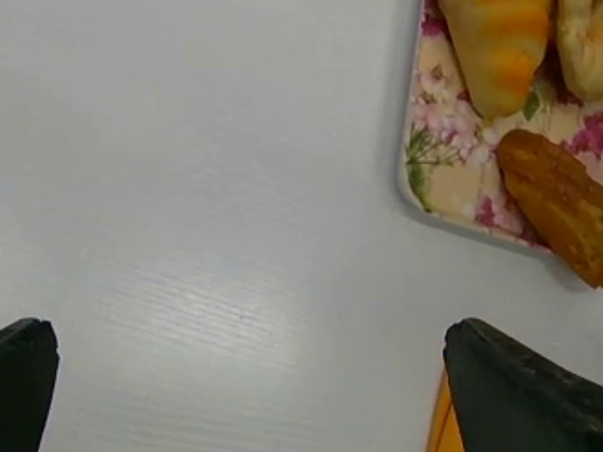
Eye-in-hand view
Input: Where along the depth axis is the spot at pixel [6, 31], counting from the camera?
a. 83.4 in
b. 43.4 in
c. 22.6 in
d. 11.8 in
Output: d. 11.8 in
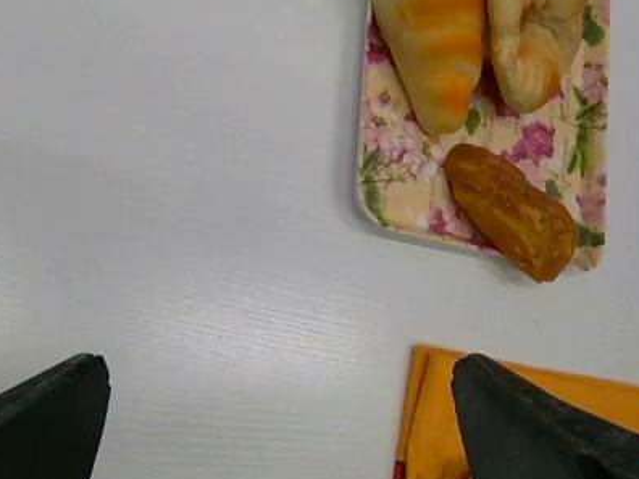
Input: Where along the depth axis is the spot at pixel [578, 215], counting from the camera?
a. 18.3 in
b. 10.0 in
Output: a. 18.3 in
